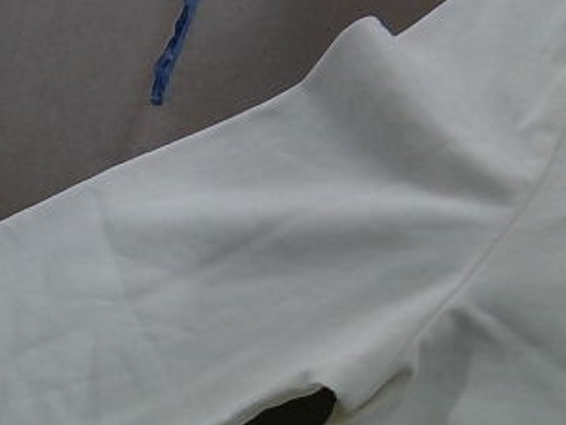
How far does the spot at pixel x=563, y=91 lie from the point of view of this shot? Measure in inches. 13.3
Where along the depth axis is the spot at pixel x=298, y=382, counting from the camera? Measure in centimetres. 32.0
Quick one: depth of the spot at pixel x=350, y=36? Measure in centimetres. 38.0
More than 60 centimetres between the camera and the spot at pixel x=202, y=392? nope
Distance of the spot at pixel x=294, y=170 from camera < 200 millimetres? nope
